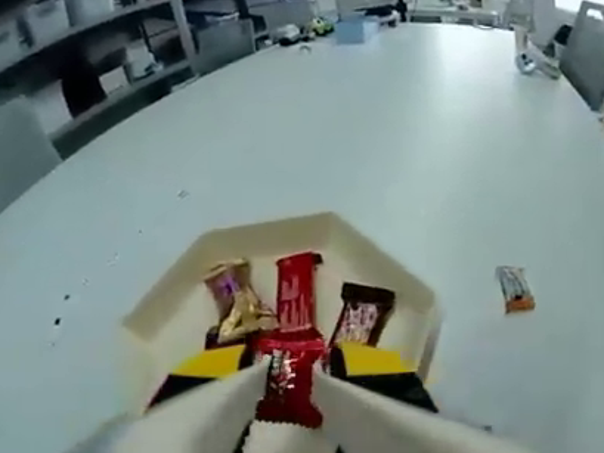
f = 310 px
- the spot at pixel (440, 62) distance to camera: 67 centimetres
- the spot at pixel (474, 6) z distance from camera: 226 centimetres
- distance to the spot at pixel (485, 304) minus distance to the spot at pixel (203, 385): 12 centimetres
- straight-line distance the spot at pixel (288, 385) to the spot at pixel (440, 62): 82 centimetres
